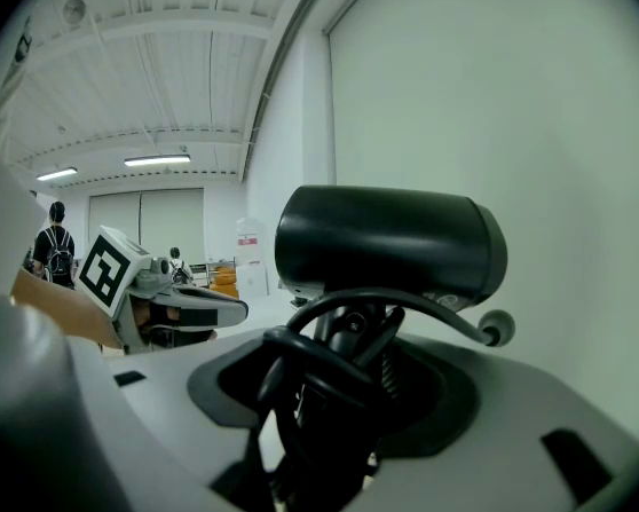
In this photo, of the spot at pixel column 227, row 281 and the spot at pixel column 448, row 141, the more distant one is the spot at pixel column 227, row 281.
The camera depth at the spot at pixel column 244, row 256 is 5.7 feet.
The depth of the spot at pixel column 243, row 219 is 5.7 feet.
The distance from the camera to the spot at pixel column 312, row 104 is 2.4 feet.
In this image, the depth of the spot at pixel column 204, row 135 is roughly 7.5 feet.
